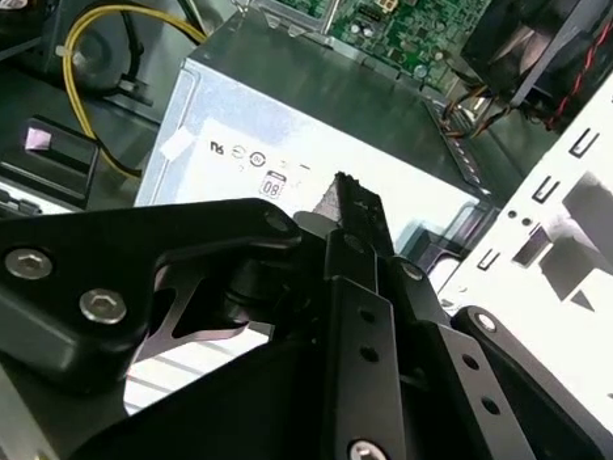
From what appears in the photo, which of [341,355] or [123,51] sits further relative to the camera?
[123,51]

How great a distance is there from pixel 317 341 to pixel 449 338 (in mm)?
26

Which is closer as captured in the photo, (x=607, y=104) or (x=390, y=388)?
(x=390, y=388)

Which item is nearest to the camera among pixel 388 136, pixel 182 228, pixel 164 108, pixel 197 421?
pixel 197 421

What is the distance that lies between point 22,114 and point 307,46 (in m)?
0.170

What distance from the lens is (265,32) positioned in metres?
0.290

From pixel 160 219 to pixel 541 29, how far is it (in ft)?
0.616

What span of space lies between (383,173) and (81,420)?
16.7 centimetres

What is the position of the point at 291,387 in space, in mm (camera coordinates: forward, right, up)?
(82, -2, -25)

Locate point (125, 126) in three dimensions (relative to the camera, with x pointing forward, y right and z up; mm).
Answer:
(346, -120, 69)

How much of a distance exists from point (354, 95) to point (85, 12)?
0.148 meters

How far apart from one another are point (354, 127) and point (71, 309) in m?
0.167

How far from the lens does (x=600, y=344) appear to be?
46.7 cm

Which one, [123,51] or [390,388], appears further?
[123,51]

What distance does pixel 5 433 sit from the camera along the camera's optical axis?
75mm

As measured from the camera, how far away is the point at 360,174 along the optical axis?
21.8 centimetres

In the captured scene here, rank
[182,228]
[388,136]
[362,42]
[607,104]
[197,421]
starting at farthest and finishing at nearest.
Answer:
[362,42] → [388,136] → [607,104] → [182,228] → [197,421]

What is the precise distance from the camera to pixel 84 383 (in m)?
0.074

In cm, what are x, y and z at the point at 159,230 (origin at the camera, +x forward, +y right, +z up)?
(9.9, -2.8, 0.0)

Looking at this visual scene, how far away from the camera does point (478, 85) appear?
29.5cm

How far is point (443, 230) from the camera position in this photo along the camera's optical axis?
22.8 cm

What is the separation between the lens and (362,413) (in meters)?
0.071

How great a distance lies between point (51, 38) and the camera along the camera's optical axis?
33.4 centimetres
